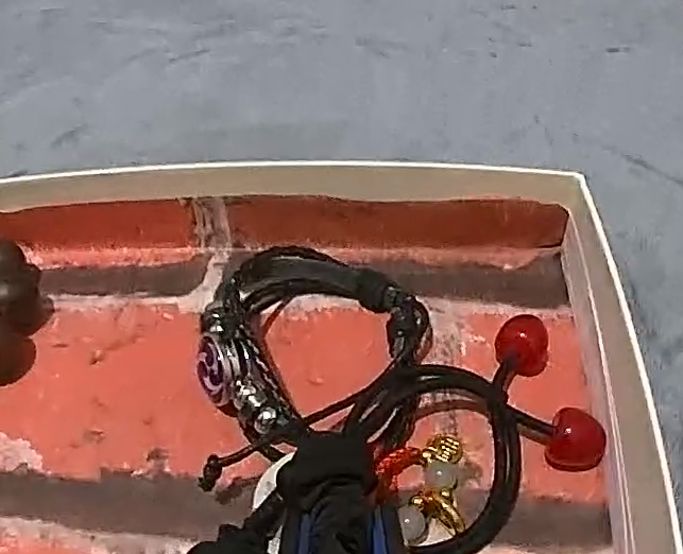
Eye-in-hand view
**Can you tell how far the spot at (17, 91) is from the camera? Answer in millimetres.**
327 mm.

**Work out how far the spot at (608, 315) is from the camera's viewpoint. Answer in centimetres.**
16.8 cm from the camera.

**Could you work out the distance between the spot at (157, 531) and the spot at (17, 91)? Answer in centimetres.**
roughly 27.8 cm

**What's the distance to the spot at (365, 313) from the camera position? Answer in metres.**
It's 0.201 m away.

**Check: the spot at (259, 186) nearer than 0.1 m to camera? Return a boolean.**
False

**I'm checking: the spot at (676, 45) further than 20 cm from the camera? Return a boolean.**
True

